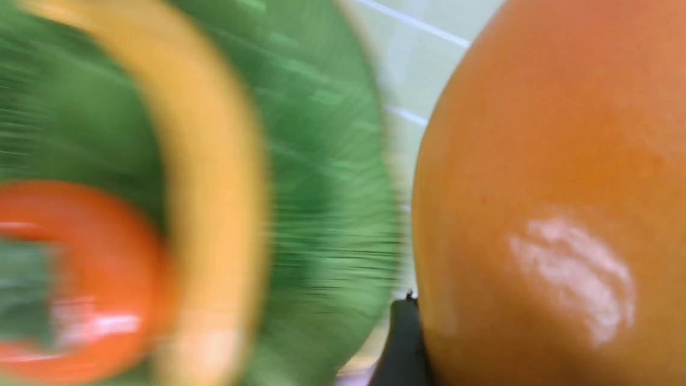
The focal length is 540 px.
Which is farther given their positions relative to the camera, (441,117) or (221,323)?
(221,323)

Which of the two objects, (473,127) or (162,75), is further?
(162,75)

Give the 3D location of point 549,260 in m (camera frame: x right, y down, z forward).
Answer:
(0.029, 0.009, 0.075)

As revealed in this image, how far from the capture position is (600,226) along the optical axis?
0.237 ft

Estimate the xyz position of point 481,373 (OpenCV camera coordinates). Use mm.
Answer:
(21, 28, 82)

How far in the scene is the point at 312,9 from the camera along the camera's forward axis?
0.229 meters

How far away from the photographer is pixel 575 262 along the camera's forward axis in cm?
7.3

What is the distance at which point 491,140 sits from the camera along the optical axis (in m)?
0.080

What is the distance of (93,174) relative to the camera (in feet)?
0.844

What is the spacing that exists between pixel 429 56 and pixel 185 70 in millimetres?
114

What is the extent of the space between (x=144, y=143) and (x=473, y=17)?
0.166m

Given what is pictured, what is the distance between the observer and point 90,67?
0.260 meters

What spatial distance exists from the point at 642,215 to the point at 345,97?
178mm

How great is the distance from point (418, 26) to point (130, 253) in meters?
0.165

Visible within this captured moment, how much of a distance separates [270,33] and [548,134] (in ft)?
0.602

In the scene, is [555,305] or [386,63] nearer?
[555,305]

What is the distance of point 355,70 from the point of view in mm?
233

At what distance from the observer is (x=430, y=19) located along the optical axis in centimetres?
26.2

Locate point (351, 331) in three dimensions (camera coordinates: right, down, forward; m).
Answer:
(0.004, 0.060, 0.234)

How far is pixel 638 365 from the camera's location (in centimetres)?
7.1
